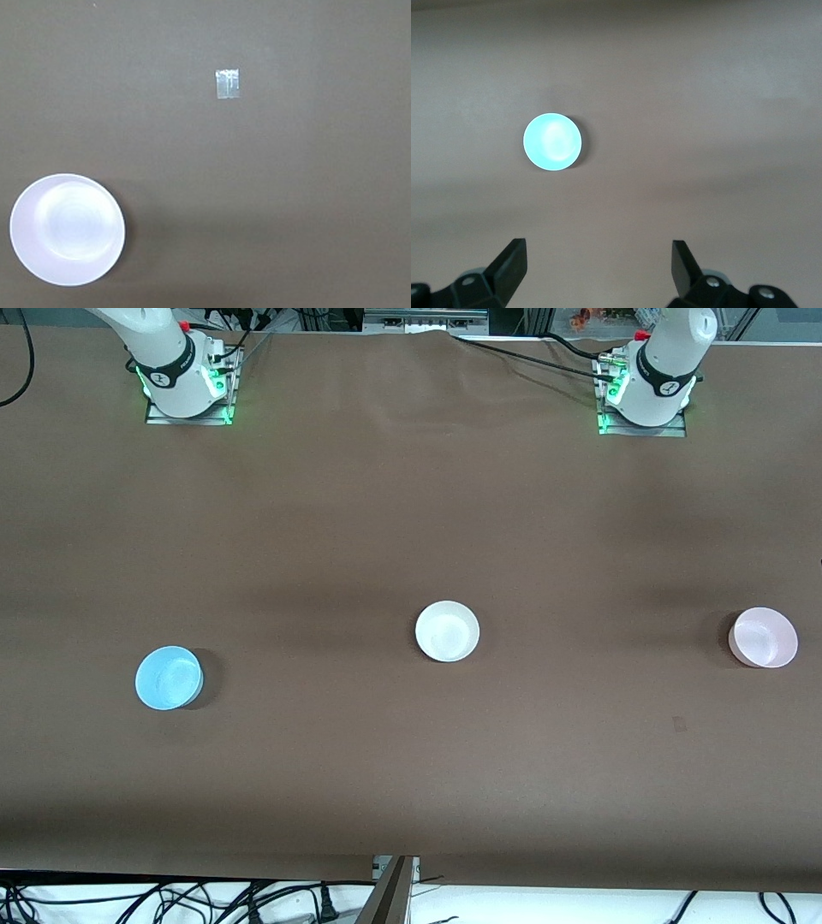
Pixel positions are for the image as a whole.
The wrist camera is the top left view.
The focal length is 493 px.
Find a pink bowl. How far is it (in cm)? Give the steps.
Location: (69, 231)
Endpoints: (9, 230), (126, 230)
Size in pixels = 126 - 9 = 117 px
Physical size ≈ 12.6 cm
Distance = focal length * physical size / size in pixels = 493 * 12.6 / 117 = 53.1 cm
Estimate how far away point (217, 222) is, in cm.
56.3
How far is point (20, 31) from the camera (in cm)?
51.3
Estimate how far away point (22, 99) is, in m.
0.528
